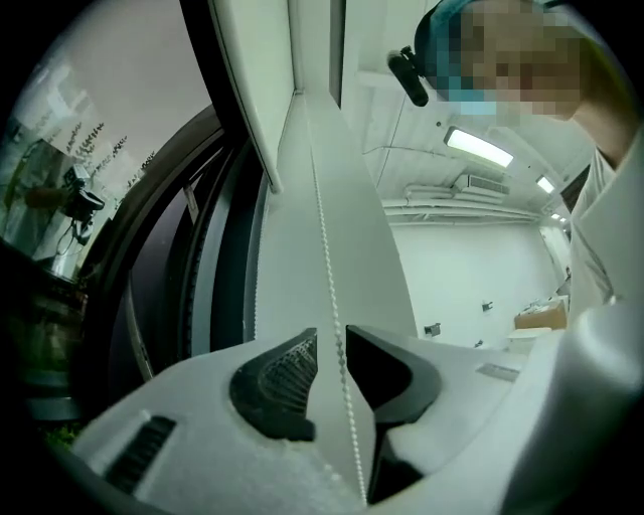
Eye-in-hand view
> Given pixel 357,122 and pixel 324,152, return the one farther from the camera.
pixel 357,122
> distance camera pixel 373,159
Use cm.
134.0cm
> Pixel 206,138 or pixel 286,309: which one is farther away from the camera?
pixel 206,138
